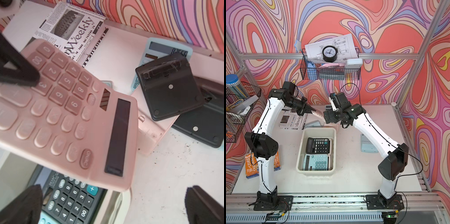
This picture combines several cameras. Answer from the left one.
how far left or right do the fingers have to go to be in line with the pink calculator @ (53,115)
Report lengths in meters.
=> Left by 0.058 m
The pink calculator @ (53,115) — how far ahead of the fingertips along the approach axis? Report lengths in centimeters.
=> 5.5 cm
